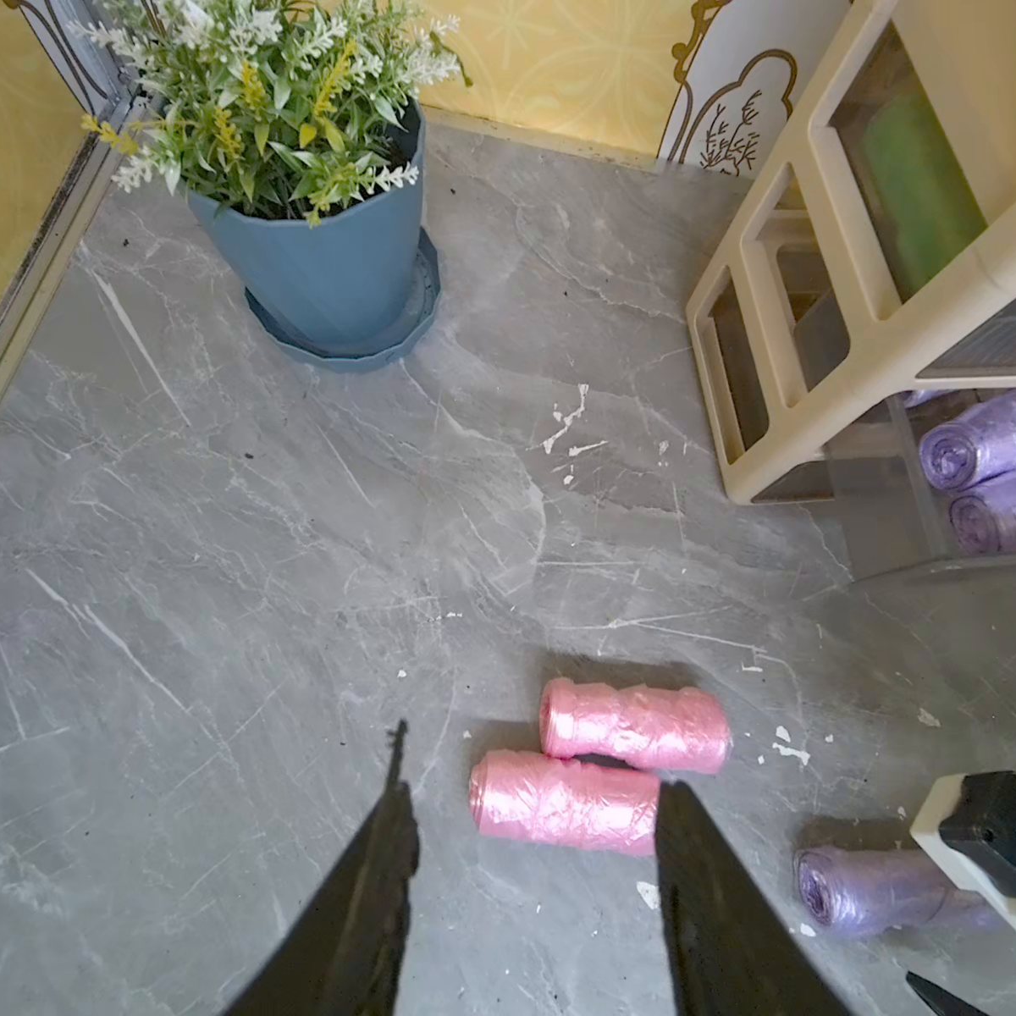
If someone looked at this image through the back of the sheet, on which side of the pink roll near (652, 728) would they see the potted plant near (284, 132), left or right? right
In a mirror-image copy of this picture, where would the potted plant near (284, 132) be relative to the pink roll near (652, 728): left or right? right
